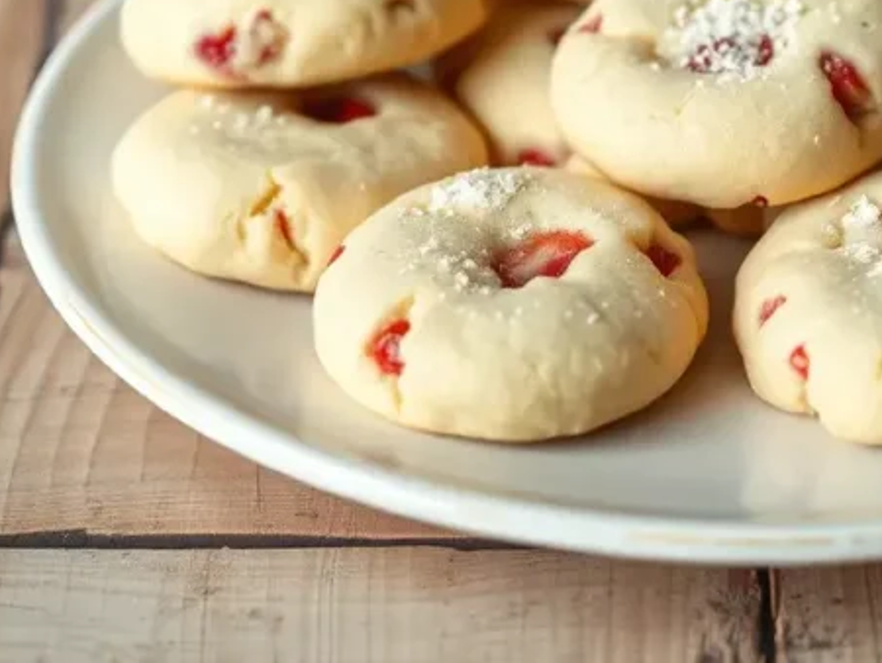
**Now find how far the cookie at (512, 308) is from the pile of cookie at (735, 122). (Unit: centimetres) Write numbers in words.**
Five centimetres

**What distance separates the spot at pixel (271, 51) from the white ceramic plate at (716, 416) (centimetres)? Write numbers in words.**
Eleven centimetres

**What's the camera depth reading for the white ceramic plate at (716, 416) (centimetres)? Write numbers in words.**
Fifty-three centimetres

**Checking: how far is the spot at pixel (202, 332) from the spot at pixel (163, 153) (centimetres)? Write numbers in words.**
Four centimetres

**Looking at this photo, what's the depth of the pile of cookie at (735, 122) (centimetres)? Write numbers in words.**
Fifty-four centimetres

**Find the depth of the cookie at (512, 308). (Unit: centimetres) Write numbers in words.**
Fifty-two centimetres

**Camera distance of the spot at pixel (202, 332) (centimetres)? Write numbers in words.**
Fifty-five centimetres

